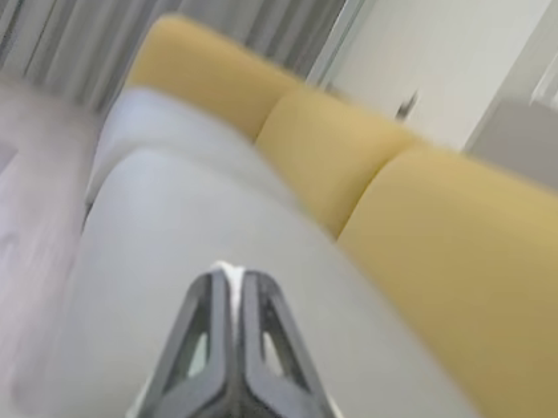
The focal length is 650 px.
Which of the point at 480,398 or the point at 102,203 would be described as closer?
the point at 480,398

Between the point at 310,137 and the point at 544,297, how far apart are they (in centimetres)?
131.0

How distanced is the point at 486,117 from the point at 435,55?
56.1 cm

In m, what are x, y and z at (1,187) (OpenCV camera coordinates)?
(-0.782, -0.062, 1.780)

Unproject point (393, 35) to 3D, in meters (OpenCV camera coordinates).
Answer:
(0.483, -0.742, 2.843)

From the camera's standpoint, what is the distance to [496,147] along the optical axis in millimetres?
1853

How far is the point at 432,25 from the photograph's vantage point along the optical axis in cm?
254.2

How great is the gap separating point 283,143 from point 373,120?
0.533 meters

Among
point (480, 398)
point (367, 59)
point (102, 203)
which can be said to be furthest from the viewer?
point (367, 59)

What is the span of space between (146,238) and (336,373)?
354mm

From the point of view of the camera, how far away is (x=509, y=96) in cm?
195.4

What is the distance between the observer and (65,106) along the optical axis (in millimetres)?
3263

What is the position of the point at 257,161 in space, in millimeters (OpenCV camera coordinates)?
(-77, -159, 2165)

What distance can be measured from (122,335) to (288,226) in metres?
0.747

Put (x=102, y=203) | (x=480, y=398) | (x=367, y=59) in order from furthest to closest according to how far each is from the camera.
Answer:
(x=367, y=59) → (x=102, y=203) → (x=480, y=398)

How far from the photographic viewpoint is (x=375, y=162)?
176.5 cm

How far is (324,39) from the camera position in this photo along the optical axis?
372.9cm

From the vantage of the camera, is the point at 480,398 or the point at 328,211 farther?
the point at 328,211

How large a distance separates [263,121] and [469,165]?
1.470 m

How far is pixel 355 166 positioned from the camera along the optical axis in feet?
5.910

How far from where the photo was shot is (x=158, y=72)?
2.773 m

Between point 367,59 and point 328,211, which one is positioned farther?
point 367,59

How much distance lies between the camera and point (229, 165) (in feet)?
5.959
